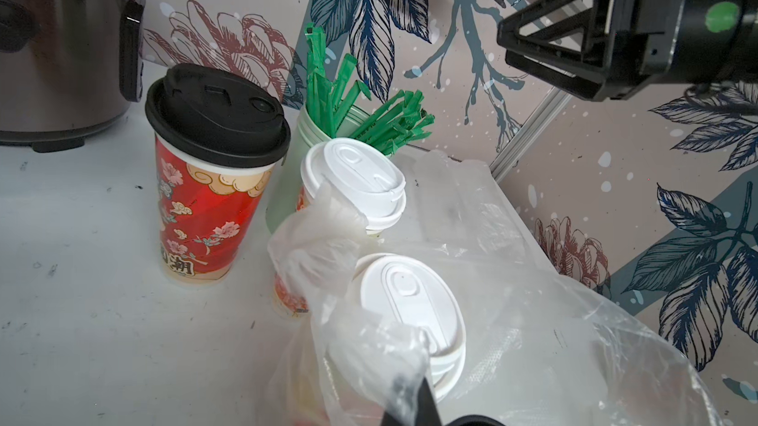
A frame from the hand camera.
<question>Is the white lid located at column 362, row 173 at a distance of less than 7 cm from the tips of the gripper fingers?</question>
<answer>nope</answer>
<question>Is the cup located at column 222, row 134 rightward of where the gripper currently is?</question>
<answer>nope</answer>
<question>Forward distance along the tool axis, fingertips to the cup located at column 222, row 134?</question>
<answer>131 mm</answer>
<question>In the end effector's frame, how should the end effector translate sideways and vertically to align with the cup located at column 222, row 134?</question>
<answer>115 mm to the left; 44 mm up</answer>
